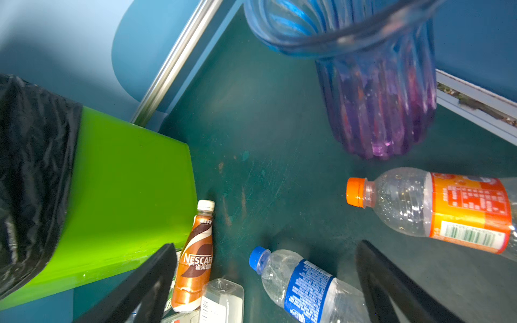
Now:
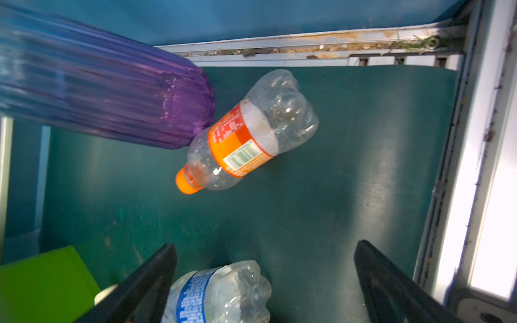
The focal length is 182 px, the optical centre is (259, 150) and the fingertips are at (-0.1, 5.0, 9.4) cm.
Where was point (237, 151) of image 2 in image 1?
[471, 228]
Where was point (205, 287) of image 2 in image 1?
[326, 288]
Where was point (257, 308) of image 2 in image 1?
out of view
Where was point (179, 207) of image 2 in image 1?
[306, 192]
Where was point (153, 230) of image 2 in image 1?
[269, 190]
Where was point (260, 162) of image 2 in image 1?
[475, 248]
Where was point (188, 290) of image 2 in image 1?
[304, 274]
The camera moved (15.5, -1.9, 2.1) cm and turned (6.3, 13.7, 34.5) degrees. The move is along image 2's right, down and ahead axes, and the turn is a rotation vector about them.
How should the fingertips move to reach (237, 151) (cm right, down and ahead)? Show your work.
Same point in image 1: (471, 228)
Lens distortion: small
Without the rotation = (471, 228) rotated by (-6.3, -13.7, -34.5) degrees = (402, 133)
Shift in x = 402 - 237 = 165 px
Pixels from centre = 402 - 259 = 143 px
Depth = (focal length * move right - pixels from centre * move ahead) / shift = (182 * 15.5 - 143 * 2.1) / 165 = (2821 - 300.3) / 165 = 2520.7 / 165 = 15.3 cm
Right of the camera = (x - centre x) * depth / focal length = (237 - 259) * 15.3 / 182 = -1.8 cm
Down from the camera = (y - centre y) * depth / focal length = (151 - 150) * 15.3 / 182 = 0.1 cm
From the fingertips = (right, down, depth) - fingertips = (-1.8, 0.1, 15.3) - (-0.1, 5.0, 9.4) = (-1.7, -4.9, 5.9) cm
Would closing now pinch that exact spot? no
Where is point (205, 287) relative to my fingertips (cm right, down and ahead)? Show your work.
Same point in image 1: (326, 288)
Lens distortion: small
Without the rotation = (326, 288) rotated by (-6.3, -13.7, -34.5) degrees = (353, 254)
Shift in x = 353 - 205 = 148 px
Pixels from centre = 353 - 259 = 94 px
Depth = (focal length * move right - pixels from centre * move ahead) / shift = (182 * 15.5 - 94 * 2.1) / 148 = (2821 - 197.4) / 148 = 2623.6 / 148 = 17.7 cm
Right of the camera ≈ -5.3 cm
Down from the camera ≈ 12.6 cm
From the fingertips = (right, down, depth) - fingertips = (-5.3, 12.6, 17.7) - (-0.1, 5.0, 9.4) = (-5.2, 7.6, 8.3) cm
Would closing now pinch that exact spot? no
